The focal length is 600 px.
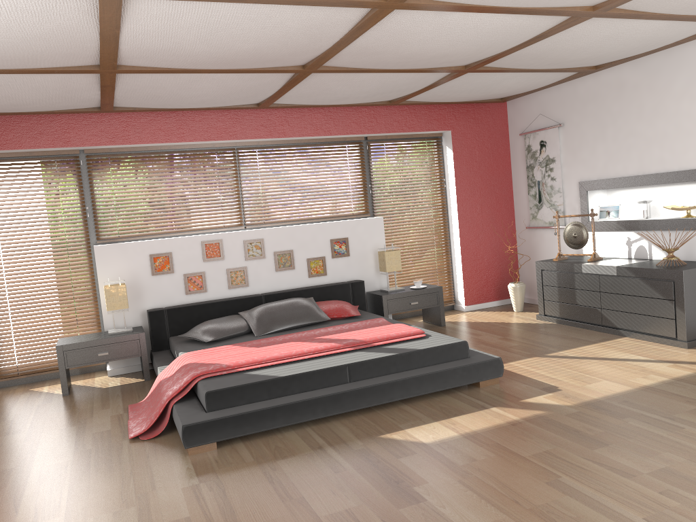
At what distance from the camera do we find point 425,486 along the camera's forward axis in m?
2.79

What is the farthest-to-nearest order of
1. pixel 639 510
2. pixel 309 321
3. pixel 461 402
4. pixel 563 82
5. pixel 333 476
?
pixel 563 82 → pixel 309 321 → pixel 461 402 → pixel 333 476 → pixel 639 510

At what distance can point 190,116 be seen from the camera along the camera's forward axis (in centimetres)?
580

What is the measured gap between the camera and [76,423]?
13.9 ft

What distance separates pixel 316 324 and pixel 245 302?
0.80 m

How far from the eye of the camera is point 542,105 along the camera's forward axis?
21.7ft

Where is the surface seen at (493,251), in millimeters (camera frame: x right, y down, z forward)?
(1728, -117, 7177)

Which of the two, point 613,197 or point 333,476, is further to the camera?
point 613,197

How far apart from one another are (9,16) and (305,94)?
9.06 feet

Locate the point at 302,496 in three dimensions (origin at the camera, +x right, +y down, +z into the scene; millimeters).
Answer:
(-213, 1095, 2802)

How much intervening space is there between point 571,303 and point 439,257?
5.99 feet

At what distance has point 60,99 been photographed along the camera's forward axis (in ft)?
14.9

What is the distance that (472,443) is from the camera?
3224mm

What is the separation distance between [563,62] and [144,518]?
14.5ft

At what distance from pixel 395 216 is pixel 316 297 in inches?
57.7

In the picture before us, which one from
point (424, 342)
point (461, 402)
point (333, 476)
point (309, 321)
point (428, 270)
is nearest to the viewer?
point (333, 476)

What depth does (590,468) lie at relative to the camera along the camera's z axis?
2807 mm

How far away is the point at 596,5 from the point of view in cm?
364

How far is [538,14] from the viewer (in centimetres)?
363

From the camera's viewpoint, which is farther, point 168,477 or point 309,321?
point 309,321

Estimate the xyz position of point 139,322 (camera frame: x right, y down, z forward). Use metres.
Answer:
(-1.94, 0.57, 5.61)

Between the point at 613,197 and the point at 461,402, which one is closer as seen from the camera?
the point at 461,402

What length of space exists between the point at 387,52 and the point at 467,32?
1.87ft
